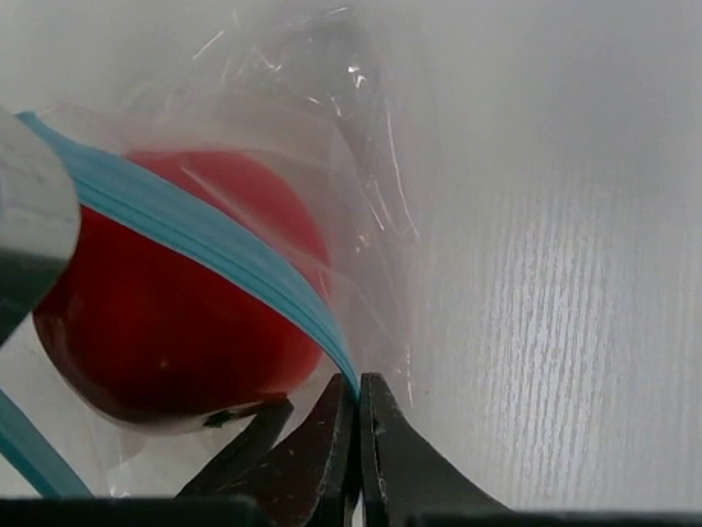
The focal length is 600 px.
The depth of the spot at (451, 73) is 0.205 metres.
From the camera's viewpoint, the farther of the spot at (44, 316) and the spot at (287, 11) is the spot at (287, 11).
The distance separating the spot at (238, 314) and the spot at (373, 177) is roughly 0.086 metres.
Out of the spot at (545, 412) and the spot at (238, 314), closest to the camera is the spot at (238, 314).
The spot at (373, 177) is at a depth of 0.209 metres.
